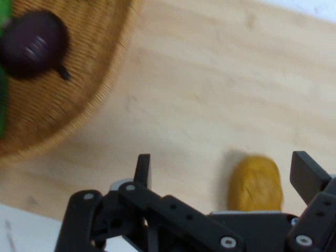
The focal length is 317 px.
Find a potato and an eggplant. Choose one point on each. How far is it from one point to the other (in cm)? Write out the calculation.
Potato: pixel (256, 184), depth ~ 35.1 cm
Eggplant: pixel (33, 45), depth ~ 33.4 cm
Offset in the image plane ~ 28.0 cm
Depth offset = 35.1 - 33.4 = 1.7 cm
Straight-line distance = sqrt(offset in the image plane**2 + depth offset**2) = sqrt(28.0**2 + 1.7**2) = 28.1 cm
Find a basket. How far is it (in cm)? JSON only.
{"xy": [78, 100], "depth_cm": 39.2}
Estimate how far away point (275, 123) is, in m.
0.403
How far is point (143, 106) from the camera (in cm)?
39.9
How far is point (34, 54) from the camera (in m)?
0.335
